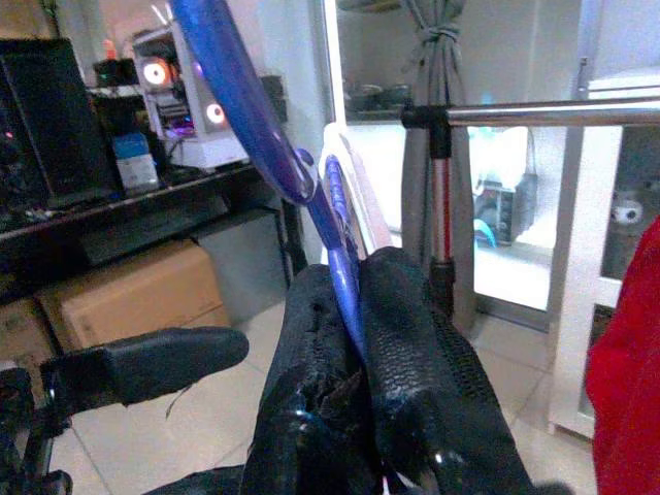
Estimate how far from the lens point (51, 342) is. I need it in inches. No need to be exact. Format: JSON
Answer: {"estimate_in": 54}
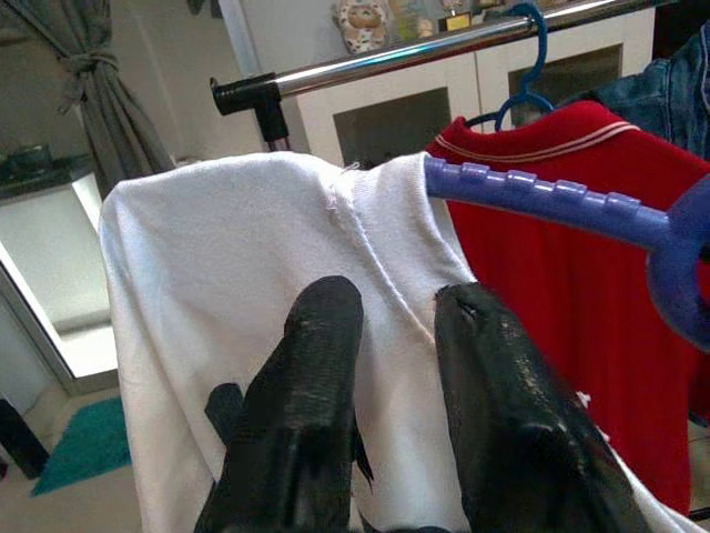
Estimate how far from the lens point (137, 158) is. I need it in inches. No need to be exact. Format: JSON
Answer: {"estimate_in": 43}
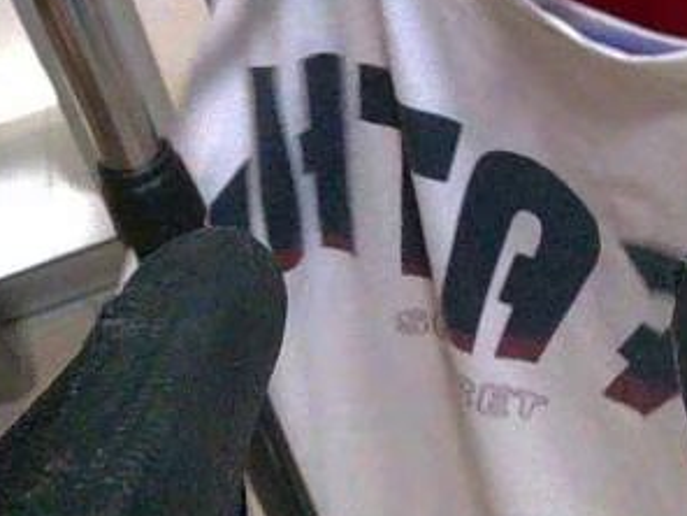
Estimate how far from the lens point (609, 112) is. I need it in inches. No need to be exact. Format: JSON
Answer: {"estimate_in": 13}
